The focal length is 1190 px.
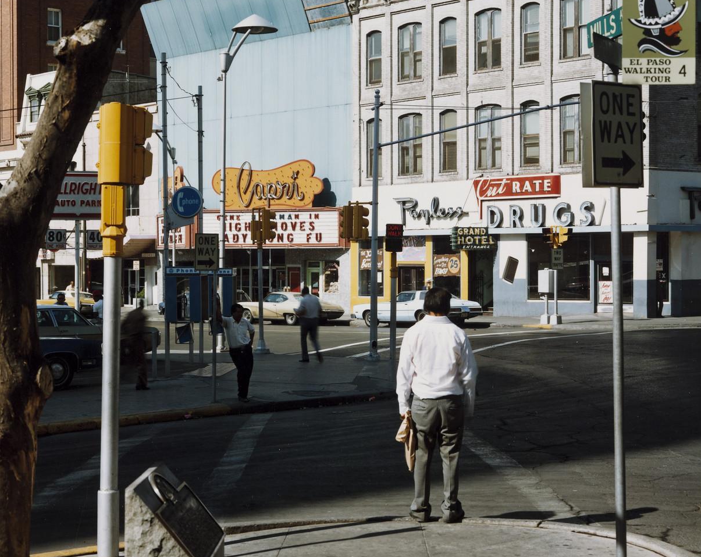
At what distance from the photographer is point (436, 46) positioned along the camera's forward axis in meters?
50.0

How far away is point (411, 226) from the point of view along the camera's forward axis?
50679 millimetres

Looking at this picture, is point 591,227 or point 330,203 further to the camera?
point 330,203

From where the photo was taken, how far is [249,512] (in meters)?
10.3

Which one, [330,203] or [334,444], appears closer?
[334,444]

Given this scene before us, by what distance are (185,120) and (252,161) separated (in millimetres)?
6590

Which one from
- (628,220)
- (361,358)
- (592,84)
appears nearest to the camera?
(592,84)

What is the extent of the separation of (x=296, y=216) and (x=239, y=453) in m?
39.6

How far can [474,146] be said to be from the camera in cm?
4876

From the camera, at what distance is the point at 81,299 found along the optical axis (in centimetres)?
3597

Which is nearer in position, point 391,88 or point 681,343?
point 681,343

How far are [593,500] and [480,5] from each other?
133 ft

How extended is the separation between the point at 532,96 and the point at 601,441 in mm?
33793

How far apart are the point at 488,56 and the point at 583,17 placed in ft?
14.1

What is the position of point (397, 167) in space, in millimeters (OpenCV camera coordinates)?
(1994, -4802, 51314)

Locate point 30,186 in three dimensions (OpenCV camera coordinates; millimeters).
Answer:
(-1485, -425, 5437)

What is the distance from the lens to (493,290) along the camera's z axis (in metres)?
48.5

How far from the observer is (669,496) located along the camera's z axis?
10956 millimetres

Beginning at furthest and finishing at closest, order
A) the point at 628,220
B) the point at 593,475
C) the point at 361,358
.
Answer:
the point at 628,220
the point at 361,358
the point at 593,475

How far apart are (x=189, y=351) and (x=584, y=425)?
16.6 metres

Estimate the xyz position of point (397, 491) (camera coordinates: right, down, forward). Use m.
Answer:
(0.44, 2.00, 11.22)

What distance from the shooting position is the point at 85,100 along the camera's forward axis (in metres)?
5.58

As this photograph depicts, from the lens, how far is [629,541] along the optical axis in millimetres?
8738
